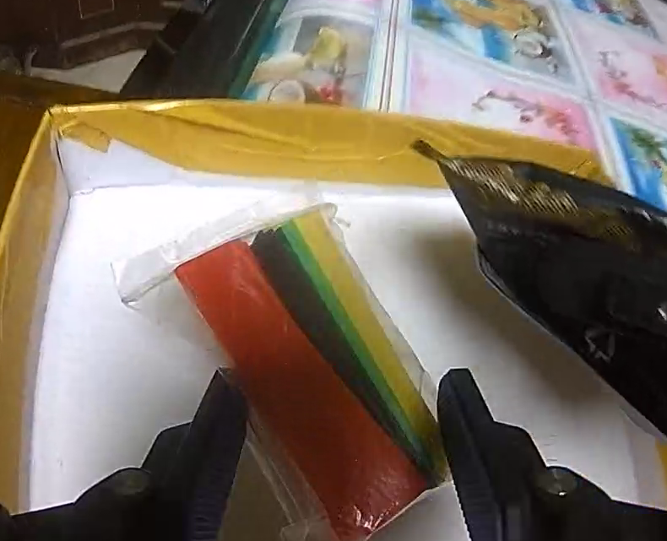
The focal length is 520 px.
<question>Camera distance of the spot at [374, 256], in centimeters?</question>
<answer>20.2cm</answer>
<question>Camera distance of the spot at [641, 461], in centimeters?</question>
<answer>17.7cm</answer>
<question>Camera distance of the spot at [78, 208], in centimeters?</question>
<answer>18.4cm</answer>
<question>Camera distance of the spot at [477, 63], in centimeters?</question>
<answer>30.9cm</answer>
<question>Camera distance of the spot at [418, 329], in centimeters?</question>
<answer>19.1cm</answer>
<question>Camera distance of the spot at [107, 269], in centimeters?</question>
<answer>17.7cm</answer>
